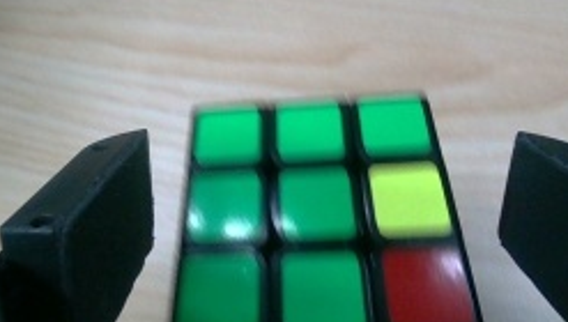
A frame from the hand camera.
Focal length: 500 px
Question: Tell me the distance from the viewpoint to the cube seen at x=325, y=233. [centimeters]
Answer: 10 centimeters.

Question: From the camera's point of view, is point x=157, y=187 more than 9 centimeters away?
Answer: Yes.

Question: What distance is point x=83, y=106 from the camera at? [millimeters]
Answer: 197 millimeters.

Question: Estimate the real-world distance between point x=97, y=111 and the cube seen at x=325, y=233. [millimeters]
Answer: 131 millimeters.

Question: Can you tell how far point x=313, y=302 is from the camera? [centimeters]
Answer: 9 centimeters.

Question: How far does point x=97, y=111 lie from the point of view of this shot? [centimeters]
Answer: 20 centimeters.

